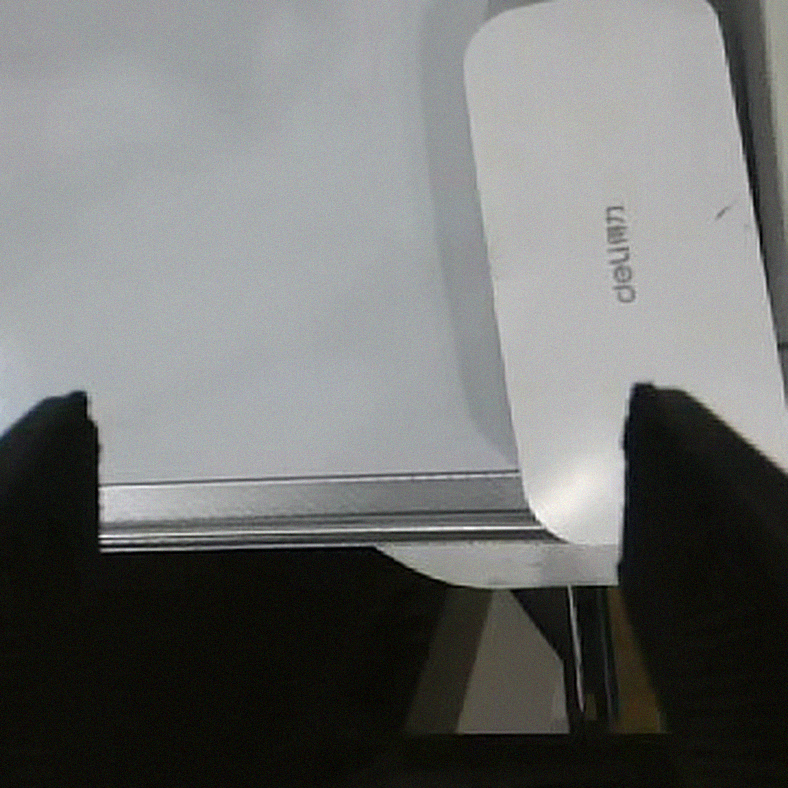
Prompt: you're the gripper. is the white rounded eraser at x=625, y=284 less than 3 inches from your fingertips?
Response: no

